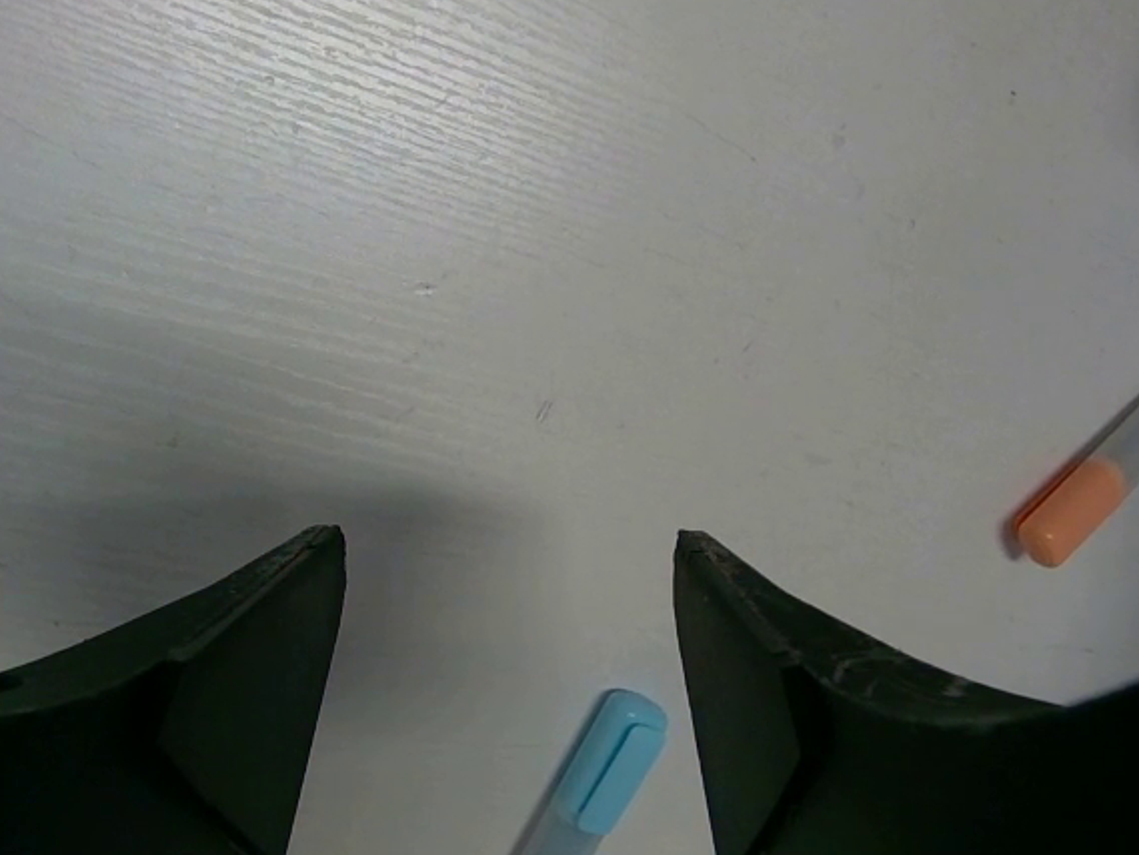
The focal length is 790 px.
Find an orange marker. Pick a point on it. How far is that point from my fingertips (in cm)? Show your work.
Where the fingertips would meet: pixel (505, 546), depth ≈ 14.9 cm
Orange marker: pixel (1065, 515), depth ≈ 30.5 cm
Forward = object depth - fingertip depth = 30.5 - 14.9 = 15.6 cm
Right of the fingertips ≈ 21.4 cm
Down from the fingertips ≈ 0.6 cm
Straight-line distance = √(forward² + right² + down²) = √(15.6² + 21.4² + 0.6²) = 26.5 cm
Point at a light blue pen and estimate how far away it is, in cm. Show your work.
Pixel: (613, 759)
Edge pixels: (545, 805), (601, 836)
Apparent span = √((601 - 545)² + (836 - 805)²) = 64 px
True span ≈ 2.1 cm
Distance = focal length · true span / apparent span = 790 · 2.1 / 64 = 25.9 cm
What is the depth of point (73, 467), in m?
0.186
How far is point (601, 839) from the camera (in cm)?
26.4
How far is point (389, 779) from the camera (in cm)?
24.2
